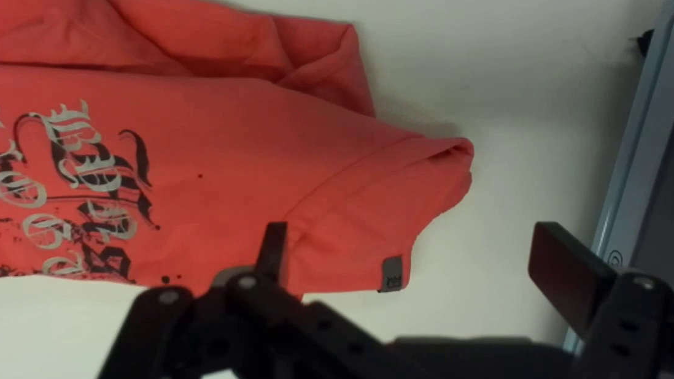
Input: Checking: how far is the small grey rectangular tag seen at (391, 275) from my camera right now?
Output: 26.3 centimeters.
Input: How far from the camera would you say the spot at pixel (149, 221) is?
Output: 24.1 centimeters.
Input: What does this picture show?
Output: A red garment with dark and light printed lettering lies on a white surface, with black gripper fingers in front and a grey-blue edged object at the right.
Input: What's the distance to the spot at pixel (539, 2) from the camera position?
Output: 24.6 centimeters.
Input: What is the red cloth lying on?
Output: A white surface
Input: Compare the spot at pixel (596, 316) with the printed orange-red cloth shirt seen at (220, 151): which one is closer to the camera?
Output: The spot at pixel (596, 316).
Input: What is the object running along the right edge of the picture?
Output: It is a dark grey, flat-looking object with a light blue-grey edge, only partly in view.
